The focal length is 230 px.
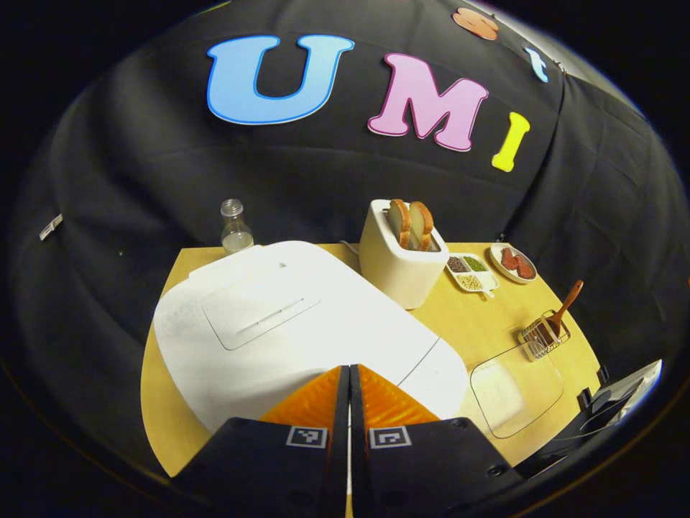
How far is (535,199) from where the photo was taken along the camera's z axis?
2.361ft

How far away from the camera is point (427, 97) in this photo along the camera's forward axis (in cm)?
42.3

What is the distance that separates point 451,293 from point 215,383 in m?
0.537

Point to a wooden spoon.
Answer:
[564, 306]

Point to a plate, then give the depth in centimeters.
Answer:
(514, 262), 65.1 centimeters

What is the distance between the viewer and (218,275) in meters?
0.238

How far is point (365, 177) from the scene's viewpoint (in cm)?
55.2

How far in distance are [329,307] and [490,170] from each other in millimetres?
793

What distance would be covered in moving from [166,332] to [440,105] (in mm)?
747

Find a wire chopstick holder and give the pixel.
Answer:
(542, 337)

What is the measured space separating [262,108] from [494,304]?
0.772m

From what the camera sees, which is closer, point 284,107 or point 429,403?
point 429,403

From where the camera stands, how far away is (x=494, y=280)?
1.846 ft

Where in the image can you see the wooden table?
(460, 324)

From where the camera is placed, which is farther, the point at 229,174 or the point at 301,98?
the point at 229,174

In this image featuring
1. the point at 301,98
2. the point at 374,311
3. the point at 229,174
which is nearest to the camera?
the point at 374,311

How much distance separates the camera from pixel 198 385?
0.127 m

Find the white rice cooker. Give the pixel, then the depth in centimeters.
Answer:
[287,324], 19.6 centimeters

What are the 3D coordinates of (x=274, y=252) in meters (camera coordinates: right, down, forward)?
(-0.090, -0.010, 0.287)

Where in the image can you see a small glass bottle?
(236,230)

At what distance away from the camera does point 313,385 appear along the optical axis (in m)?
0.115

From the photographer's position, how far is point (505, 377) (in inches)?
12.95

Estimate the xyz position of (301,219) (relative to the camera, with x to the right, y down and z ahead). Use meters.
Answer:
(-0.115, -0.118, 0.594)
